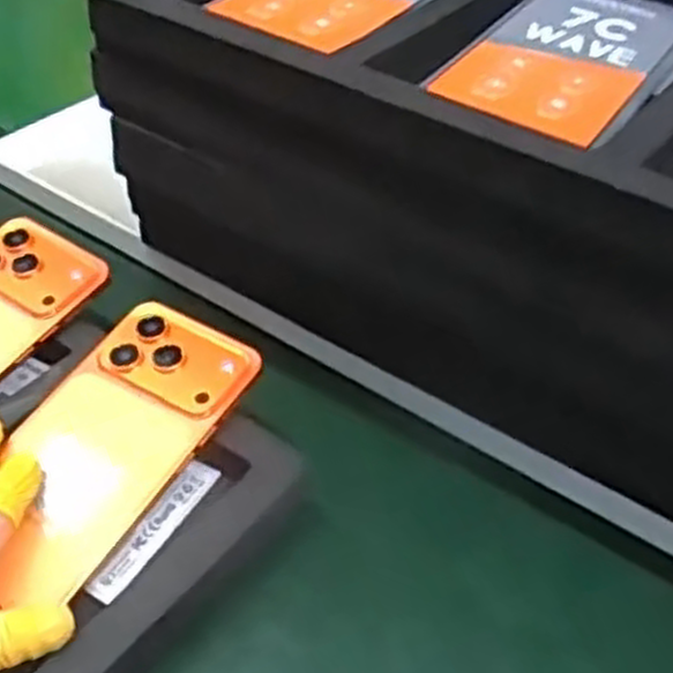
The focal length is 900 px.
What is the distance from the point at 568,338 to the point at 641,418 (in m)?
0.042

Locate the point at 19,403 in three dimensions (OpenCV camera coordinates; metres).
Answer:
(-0.149, 0.031, 0.412)

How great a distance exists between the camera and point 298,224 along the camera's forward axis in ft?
1.338

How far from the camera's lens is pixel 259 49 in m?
0.371

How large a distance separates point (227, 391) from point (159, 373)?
3.5 cm

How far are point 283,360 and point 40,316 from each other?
5.07 inches

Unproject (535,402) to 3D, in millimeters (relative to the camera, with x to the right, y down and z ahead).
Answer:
(85, 29, 395)

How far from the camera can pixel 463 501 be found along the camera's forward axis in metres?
0.424

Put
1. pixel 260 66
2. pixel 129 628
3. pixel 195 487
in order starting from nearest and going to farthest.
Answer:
pixel 129 628, pixel 260 66, pixel 195 487

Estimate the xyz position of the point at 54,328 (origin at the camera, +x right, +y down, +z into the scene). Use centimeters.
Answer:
(-14.1, -0.4, 44.4)

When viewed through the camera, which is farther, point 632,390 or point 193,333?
point 193,333

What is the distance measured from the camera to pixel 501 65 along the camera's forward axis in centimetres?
39.8

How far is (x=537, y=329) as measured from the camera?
373 millimetres

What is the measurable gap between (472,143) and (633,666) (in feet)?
0.741

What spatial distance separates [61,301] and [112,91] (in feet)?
0.346

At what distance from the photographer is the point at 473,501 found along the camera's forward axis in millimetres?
425

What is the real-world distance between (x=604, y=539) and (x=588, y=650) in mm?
56

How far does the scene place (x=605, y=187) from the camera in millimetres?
317

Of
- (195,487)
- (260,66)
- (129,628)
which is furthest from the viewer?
(195,487)

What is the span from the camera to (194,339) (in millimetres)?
428

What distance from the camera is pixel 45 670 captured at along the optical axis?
31.7 centimetres

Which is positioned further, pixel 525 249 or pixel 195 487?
pixel 195 487
